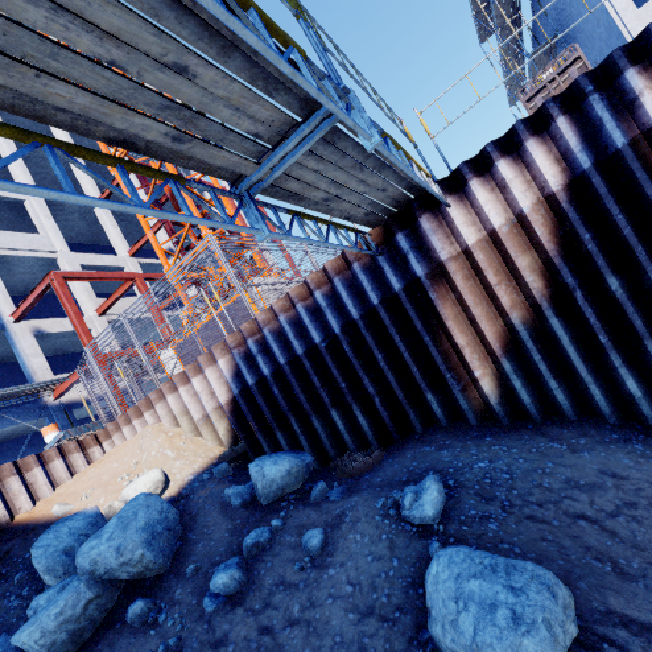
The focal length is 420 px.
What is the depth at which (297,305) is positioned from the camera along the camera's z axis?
884cm

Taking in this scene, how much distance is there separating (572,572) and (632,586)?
0.58m

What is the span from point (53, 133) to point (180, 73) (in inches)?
1304

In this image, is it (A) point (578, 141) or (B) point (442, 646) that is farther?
(A) point (578, 141)

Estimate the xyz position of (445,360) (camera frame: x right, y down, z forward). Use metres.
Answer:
(2.22, 0.66, 7.53)

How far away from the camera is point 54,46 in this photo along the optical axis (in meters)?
2.56

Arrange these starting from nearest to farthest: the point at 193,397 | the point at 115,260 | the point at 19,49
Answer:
the point at 19,49 → the point at 193,397 → the point at 115,260

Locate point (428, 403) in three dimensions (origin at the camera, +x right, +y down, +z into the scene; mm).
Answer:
(1963, 1481, 7755)

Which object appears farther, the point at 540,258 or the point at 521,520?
the point at 540,258

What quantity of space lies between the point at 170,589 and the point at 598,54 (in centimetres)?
2578

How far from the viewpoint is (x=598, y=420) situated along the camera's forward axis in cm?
643

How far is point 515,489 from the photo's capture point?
5.59m

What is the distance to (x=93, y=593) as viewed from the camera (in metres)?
6.26

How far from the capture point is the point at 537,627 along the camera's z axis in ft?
10.1

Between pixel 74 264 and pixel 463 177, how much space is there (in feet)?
78.2

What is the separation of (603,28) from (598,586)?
2207cm

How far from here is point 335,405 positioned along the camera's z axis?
28.5 ft

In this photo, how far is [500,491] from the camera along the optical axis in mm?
5603

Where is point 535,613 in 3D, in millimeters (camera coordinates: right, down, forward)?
(1732, 2374, 3177)

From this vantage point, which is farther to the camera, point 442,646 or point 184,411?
point 184,411

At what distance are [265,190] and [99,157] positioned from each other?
1950 millimetres

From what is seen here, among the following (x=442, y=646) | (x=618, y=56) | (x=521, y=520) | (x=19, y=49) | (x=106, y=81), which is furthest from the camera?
(x=618, y=56)

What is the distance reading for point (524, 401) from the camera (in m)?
6.91
